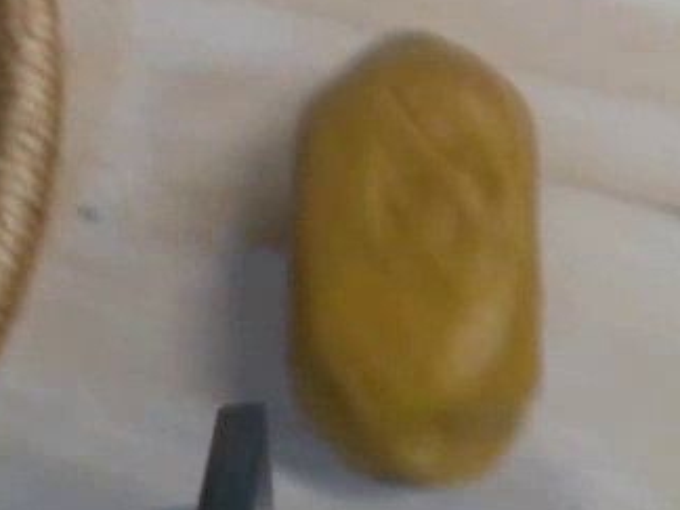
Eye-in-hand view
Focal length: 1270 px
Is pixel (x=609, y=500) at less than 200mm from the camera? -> no
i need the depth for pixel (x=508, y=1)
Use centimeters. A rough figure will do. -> Somewhere near 31cm.
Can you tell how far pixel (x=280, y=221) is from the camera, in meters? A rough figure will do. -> Somewhere near 0.29m.
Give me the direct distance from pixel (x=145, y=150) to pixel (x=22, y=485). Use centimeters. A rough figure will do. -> About 8cm, straight-line.
